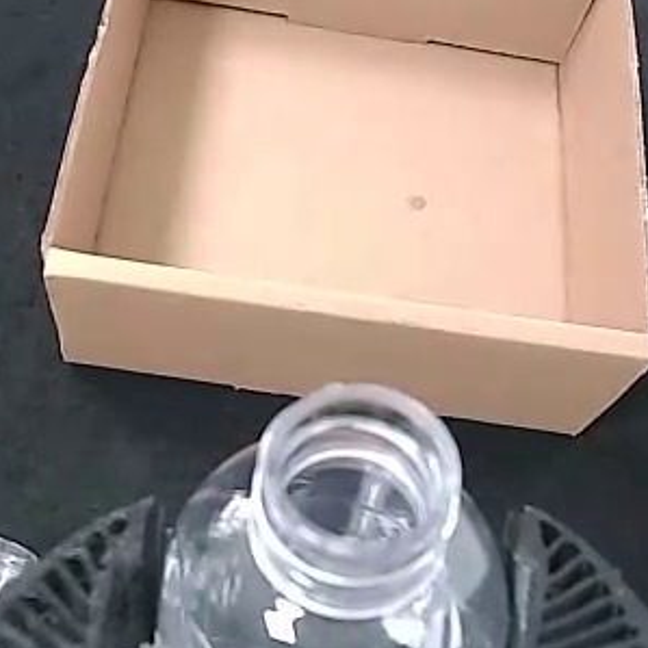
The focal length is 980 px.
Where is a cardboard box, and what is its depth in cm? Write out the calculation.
Pixel: (332, 326)
Edges: (77, 104), (647, 190)
Apparent size = √((647 - 77)² + (190 - 104)²) = 576 px
Real size ≈ 14.9 cm
Depth = focal length × real size / apparent size = 980 × 14.9 / 576 = 25.4 cm
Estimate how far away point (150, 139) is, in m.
0.310
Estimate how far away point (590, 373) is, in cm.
24.2
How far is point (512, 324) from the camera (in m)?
0.230
